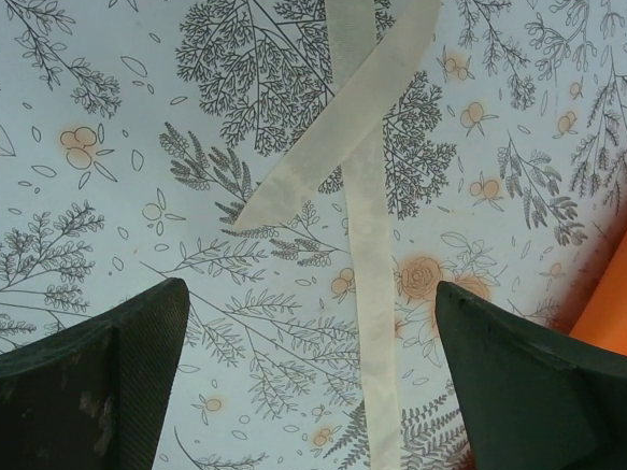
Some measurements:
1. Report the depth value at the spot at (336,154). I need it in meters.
Roughly 0.213 meters.
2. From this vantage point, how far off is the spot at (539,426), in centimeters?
The spot at (539,426) sits about 8.0 centimeters away.
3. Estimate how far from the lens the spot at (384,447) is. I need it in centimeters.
The spot at (384,447) sits about 29.3 centimeters away.
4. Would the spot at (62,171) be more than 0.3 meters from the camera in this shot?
no
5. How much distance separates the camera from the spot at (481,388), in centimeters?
10.8 centimeters, roughly.
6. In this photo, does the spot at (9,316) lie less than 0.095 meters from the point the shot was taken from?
no
